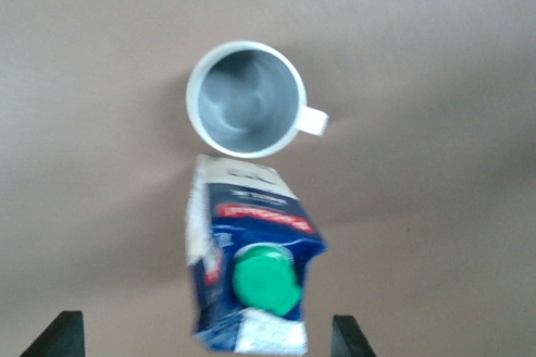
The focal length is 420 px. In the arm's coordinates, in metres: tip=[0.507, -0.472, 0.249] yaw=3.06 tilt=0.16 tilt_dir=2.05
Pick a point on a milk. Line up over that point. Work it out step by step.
Milk: pixel (254, 249)
Where the gripper would land: (204, 257)
Error right in the image ≈ 0.027 m
Error up in the image ≈ 0.008 m
Image right, in the arm's axes = (cos(yaw), sin(yaw)) = (cos(3.06), sin(3.06)) = (-0.997, 0.082)
Image up, in the arm's axes = (-sin(yaw), cos(yaw)) = (-0.082, -0.997)
Move = error right · image right + error up · image up = 0.027 · (-0.997, 0.082) + 0.008 · (-0.082, -0.997) = (-0.028, -0.006) m
New position = tip + move = (0.507, -0.472) + (-0.028, -0.006) = (0.479, -0.478) m
Length of the move = √((-0.028)² + (-0.006)²) = 0.029 m
Lined up before moving (within 0.02 m)? 0.029 ≥ 0.02, so no
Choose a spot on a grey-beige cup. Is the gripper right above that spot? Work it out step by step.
Grey-beige cup: pixel (245, 100)
Where the gripper would land: (204, 257)
Error right in the image ≈ 0.044 m
Error up in the image ≈ 0.081 m
Image right, in the arm's axes = (cos(yaw), sin(yaw)) = (cos(3.06), sin(3.06)) = (-0.997, 0.082)
Image up, in the arm's axes = (-sin(yaw), cos(yaw)) = (-0.082, -0.997)
Move = error right · image right + error up · image up = 0.044 · (-0.997, 0.082) + 0.081 · (-0.082, -0.997) = (-0.051, -0.077) m
New position = tip + move = (0.507, -0.472) + (-0.051, -0.077) = (0.456, -0.549) m
Length of the move = √((-0.051)² + (-0.077)²) = 0.092 m
Lined up (within 0.02 m)? 0.092 ≥ 0.02, so no
